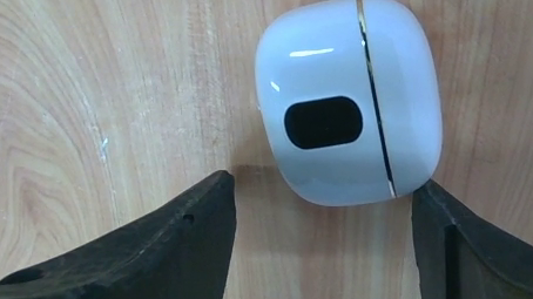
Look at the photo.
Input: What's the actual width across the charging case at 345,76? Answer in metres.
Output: 0.043 metres
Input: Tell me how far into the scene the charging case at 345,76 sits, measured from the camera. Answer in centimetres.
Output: 11.7 centimetres
